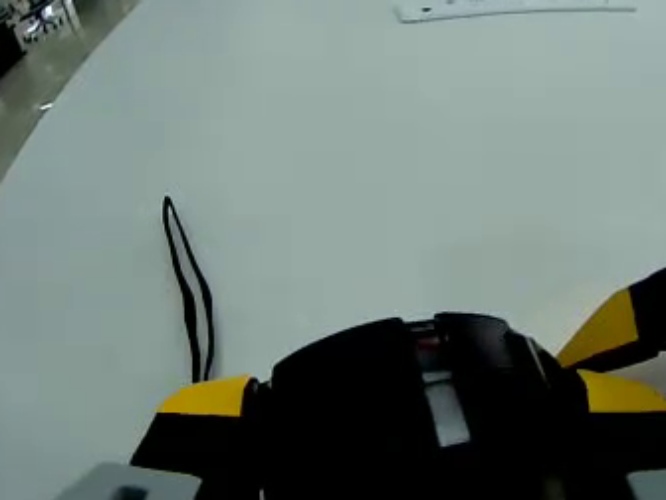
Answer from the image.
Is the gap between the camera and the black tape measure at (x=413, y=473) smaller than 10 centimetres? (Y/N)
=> Y
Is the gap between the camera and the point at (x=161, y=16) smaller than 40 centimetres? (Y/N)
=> N
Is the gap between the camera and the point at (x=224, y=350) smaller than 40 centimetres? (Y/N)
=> Y
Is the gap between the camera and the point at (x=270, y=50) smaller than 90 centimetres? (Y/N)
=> Y
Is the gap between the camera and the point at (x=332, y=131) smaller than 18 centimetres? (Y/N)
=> N
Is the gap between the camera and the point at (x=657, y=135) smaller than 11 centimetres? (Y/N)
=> N
